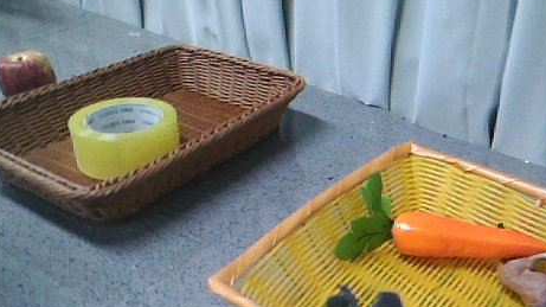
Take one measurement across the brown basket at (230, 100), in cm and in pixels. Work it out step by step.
Real span ≈ 34.3 cm
Edges: (4, 179), (303, 79)
Span in the image = √((303 - 4)² + (179 - 79)²) = 315 px
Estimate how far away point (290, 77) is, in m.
0.74
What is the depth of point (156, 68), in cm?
79.4
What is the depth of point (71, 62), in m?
0.92
